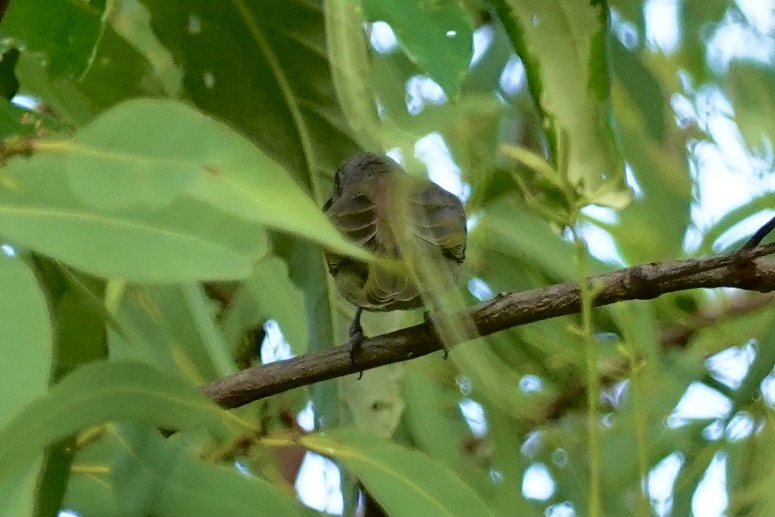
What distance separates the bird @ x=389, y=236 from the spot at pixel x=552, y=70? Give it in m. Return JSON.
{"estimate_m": 0.155}

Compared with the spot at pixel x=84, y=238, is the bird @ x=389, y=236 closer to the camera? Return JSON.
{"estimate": false}

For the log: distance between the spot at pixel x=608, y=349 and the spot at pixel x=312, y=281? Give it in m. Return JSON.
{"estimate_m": 0.197}

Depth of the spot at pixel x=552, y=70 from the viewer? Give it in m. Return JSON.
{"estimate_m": 0.459}

